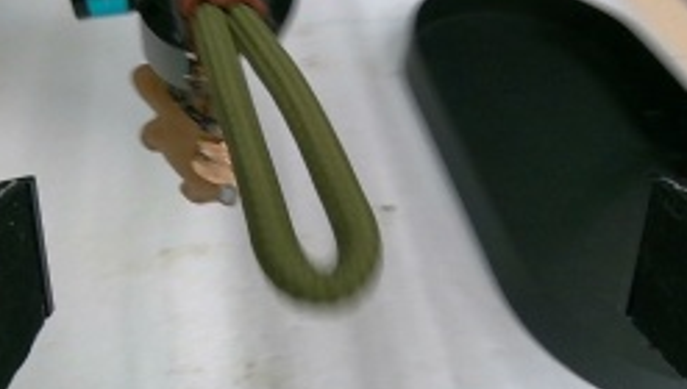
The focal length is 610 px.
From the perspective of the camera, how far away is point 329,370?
26.6cm

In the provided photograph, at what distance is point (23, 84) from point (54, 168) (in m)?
0.08

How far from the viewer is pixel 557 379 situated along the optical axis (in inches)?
11.07

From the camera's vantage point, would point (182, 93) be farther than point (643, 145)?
No

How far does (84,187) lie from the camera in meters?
0.31

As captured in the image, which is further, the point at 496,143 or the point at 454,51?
the point at 454,51

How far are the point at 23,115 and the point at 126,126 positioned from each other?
0.204 feet

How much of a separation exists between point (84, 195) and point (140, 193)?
0.096ft

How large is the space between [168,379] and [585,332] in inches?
6.85

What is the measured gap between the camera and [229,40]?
117 mm

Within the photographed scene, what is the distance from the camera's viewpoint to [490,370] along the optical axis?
0.914 feet

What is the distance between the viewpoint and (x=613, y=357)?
261 millimetres

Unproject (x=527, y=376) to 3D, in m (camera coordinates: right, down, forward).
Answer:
(0.079, 0.080, 0.279)

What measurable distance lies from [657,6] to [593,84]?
0.17 meters

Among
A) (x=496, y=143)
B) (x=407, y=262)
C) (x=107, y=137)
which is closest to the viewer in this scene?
(x=407, y=262)

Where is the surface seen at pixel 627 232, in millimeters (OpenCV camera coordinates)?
(149, 19, 342)

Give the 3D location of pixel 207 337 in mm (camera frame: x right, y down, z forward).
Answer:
(-61, 64, 267)

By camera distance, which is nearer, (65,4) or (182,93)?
(182,93)

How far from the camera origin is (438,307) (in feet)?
0.97

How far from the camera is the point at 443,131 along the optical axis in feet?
1.12

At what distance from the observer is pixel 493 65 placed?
1.381 feet

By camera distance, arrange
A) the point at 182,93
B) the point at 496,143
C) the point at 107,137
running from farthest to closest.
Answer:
the point at 496,143 → the point at 107,137 → the point at 182,93

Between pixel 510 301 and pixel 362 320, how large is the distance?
0.229ft
